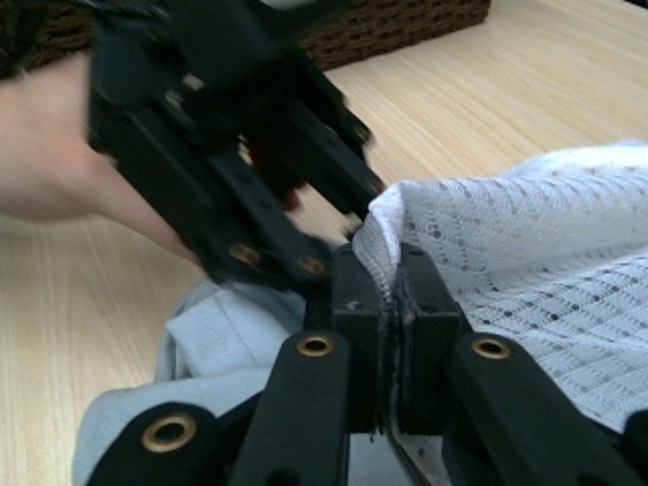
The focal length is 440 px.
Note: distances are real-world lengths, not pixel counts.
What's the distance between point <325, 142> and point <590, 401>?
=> around 149 mm
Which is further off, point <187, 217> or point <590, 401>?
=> point <590, 401>
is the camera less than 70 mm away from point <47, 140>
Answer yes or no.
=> no
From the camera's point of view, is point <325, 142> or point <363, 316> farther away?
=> point <325, 142>
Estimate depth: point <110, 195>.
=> around 161 mm
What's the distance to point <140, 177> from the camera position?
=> around 141 mm
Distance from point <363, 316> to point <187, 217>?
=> around 84 mm
